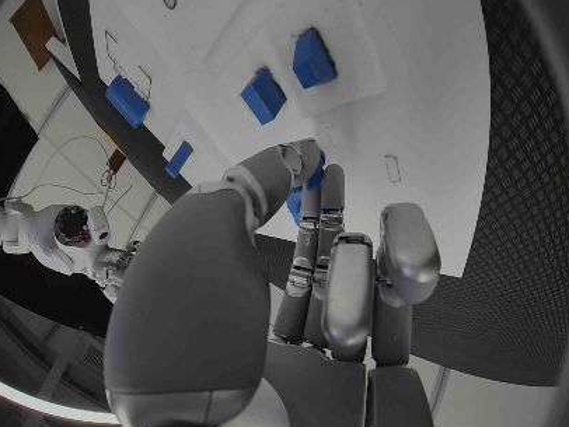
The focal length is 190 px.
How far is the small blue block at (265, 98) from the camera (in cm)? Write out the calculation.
Physical size ≈ 2.1 cm
Endpoints: (252, 80), (277, 114)
Apparent size = sqrt((277 - 252)^2 + (114 - 80)^2) = 42 px
Distance = focal length * physical size / apparent size = 190 * 2.1 / 42 = 9.5 cm
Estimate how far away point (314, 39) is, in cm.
6.7
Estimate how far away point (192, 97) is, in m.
0.16
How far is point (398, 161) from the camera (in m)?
0.10
